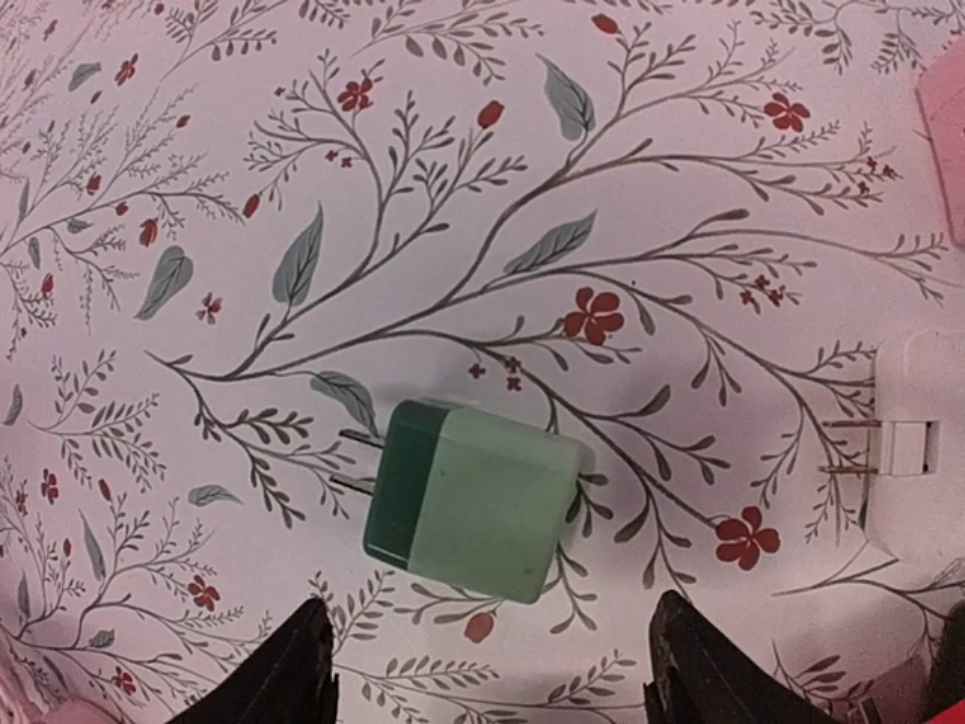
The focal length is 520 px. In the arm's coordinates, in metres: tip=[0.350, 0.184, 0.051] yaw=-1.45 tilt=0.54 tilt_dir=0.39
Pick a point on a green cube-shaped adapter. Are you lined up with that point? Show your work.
Green cube-shaped adapter: at (475, 503)
Where the gripper would land: (502, 594)
Error right in the image ≈ -0.004 m
Error up in the image ≈ 0.023 m
Image right, in the arm's axes = (cos(yaw), sin(yaw)) = (cos(-1.45), sin(-1.45)) = (0.121, -0.993)
Image up, in the arm's axes = (-sin(yaw), cos(yaw)) = (0.993, 0.121)
Move = error right * image right + error up * image up = -0.004 * (0.121, -0.993) + 0.023 * (0.993, 0.121) = (0.022, 0.007) m
New position = tip + move = (0.350, 0.184) + (0.022, 0.007) = (0.372, 0.191) m
Distance to move = sqrt(0.022^2 + 0.007^2) = 0.023 m
Lined up (within 0.02 m)? 0.023 >= 0.02, so no
